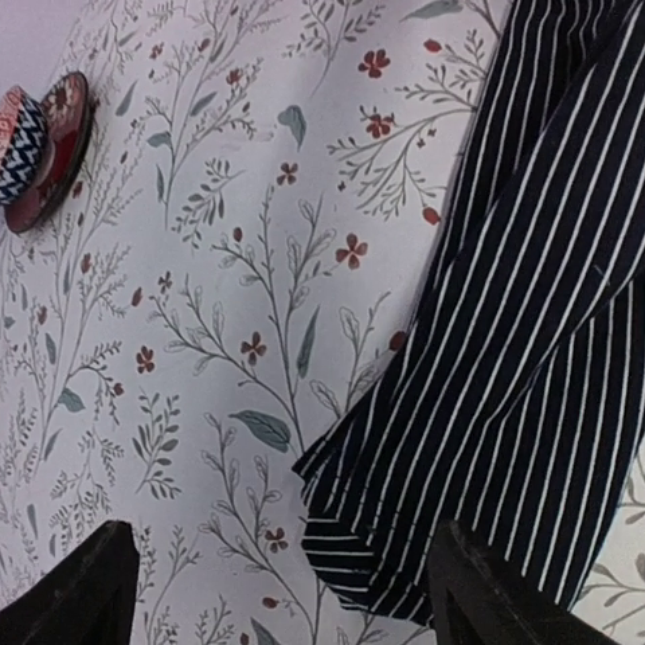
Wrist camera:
<question>which way do i move the gripper sideways to line up with the striped cloth located at <503, 423>?</question>
<answer>Right.</answer>
<question>Which sideways move, left or right, gets the gripper away from the red saucer located at <66, 108>?</question>
<answer>Right.</answer>
<question>Would carrying the striped cloth located at <503, 423> to the red saucer located at <66, 108> move it farther from the camera or closer to the camera?</question>
<answer>Farther.</answer>
<question>With the striped cloth located at <503, 423> as the fixed target, is the red saucer located at <66, 108> moved down or up in the image?</question>
<answer>Down.</answer>
